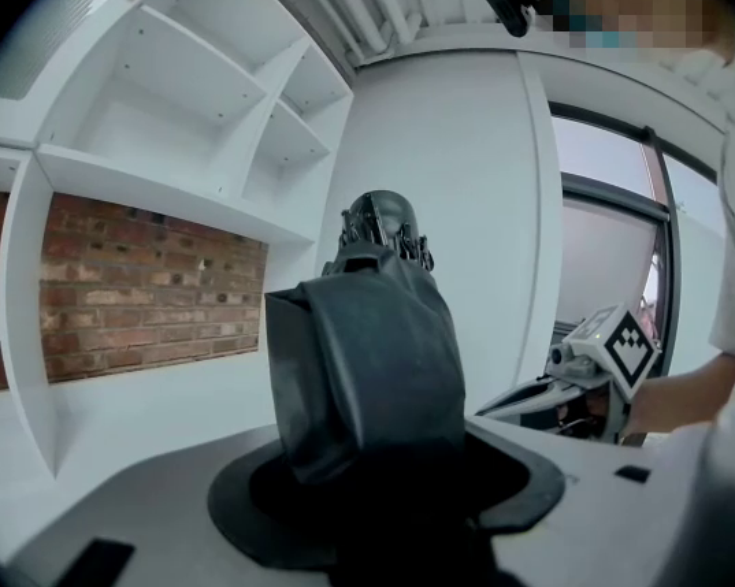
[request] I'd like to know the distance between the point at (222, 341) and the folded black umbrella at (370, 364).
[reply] approx. 862 mm
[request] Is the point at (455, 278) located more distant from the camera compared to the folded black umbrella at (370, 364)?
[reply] yes
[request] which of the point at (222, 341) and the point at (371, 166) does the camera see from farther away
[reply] the point at (371, 166)
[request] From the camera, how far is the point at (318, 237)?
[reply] approx. 670 mm
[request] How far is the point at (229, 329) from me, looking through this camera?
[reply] approx. 727 mm
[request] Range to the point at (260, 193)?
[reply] approx. 696 mm
